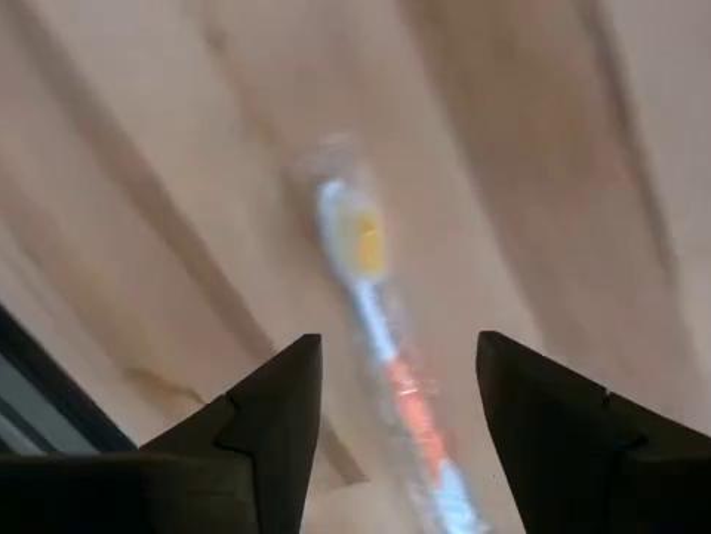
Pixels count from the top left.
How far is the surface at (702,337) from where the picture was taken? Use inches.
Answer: It's about 5.9 in away.
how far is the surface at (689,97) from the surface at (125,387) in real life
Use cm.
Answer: I get 22.6 cm.
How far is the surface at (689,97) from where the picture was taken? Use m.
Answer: Somewhere near 0.119 m.
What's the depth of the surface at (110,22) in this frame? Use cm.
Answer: Its depth is about 13.3 cm.
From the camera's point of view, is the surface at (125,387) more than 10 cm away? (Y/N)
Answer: Y.
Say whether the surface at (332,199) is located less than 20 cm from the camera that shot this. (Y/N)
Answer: Y.
